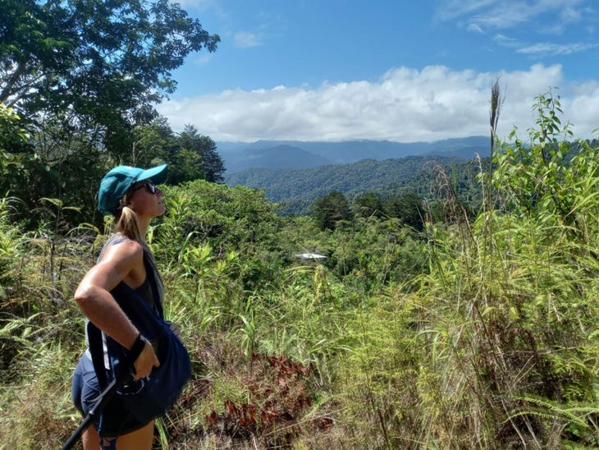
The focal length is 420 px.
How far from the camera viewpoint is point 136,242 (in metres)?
1.89

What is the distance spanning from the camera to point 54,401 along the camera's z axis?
2.69m

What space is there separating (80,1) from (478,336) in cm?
1534

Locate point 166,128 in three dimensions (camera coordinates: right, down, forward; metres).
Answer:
(-12.95, -9.36, 40.84)

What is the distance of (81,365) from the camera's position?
1.97 m

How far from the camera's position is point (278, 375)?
2.92 metres

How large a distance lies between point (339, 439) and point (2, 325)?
124 inches

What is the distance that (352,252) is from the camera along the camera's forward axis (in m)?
4.78

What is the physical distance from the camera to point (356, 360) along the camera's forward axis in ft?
8.30

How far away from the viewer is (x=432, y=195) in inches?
103

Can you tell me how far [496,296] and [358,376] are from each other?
0.89 metres

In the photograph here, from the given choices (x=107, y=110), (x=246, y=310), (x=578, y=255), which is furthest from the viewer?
(x=107, y=110)

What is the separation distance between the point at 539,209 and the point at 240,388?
97.2 inches

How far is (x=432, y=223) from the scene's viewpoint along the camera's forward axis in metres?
2.63

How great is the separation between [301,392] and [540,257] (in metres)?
1.68

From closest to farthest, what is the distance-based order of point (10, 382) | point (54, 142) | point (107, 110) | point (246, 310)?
point (10, 382) < point (246, 310) < point (54, 142) < point (107, 110)

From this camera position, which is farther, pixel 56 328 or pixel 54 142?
pixel 54 142

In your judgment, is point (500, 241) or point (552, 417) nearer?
point (552, 417)

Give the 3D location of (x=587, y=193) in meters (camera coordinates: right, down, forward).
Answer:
(1.89, -0.21, 2.76)

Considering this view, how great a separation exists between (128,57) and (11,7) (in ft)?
13.4

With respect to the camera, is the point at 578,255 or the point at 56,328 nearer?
the point at 578,255

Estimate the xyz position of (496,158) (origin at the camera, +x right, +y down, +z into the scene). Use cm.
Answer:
(150, -51, 322)

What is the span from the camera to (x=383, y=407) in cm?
222
